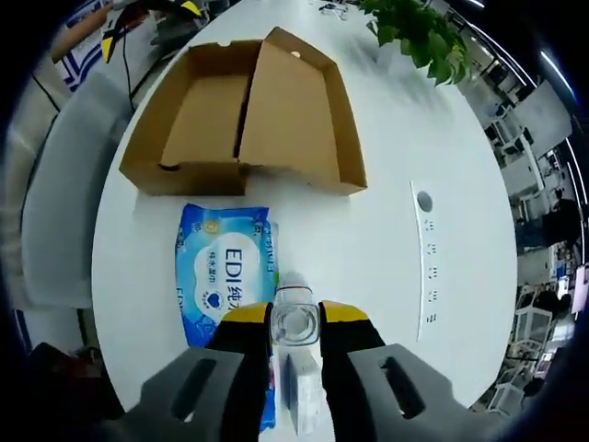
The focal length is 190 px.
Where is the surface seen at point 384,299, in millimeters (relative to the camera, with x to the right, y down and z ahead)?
(129, 119, 243)

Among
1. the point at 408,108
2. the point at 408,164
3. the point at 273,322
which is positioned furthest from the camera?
the point at 408,108

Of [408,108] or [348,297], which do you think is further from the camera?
[408,108]

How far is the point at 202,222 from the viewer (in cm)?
19.9

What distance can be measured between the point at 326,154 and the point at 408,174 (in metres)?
0.167

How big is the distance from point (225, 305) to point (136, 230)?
0.182 m

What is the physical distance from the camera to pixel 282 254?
0.242 m

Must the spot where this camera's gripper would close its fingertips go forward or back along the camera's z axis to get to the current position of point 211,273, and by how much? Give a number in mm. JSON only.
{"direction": "forward", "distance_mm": 63}

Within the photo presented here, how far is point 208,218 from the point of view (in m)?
0.200

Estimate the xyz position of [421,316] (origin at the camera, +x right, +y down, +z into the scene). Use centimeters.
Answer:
(21.2, 16.5, 24.2)

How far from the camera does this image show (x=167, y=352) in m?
0.180

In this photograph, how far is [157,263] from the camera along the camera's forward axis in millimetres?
214

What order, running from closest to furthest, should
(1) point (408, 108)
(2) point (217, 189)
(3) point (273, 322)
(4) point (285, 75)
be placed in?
(3) point (273, 322) → (2) point (217, 189) → (4) point (285, 75) → (1) point (408, 108)

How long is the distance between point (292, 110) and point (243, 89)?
0.503ft

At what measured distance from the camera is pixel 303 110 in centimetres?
25.8

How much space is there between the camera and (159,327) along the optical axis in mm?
189

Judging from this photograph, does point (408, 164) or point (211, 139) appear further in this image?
point (408, 164)

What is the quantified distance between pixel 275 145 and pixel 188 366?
0.687 ft

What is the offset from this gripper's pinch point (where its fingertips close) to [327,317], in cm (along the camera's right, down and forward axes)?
(0.5, -0.4, -3.7)

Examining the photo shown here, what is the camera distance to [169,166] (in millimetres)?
168

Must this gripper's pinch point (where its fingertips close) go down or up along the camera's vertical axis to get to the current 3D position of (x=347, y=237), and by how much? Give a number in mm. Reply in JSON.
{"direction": "up", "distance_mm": 29}

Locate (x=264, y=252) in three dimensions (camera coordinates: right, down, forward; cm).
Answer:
(-3.3, 3.7, 20.4)

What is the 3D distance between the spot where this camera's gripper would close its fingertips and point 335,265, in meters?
0.127

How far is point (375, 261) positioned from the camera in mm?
256

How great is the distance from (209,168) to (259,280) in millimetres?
127

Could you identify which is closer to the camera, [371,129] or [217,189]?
[217,189]

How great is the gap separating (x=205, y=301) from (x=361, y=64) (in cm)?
63.5
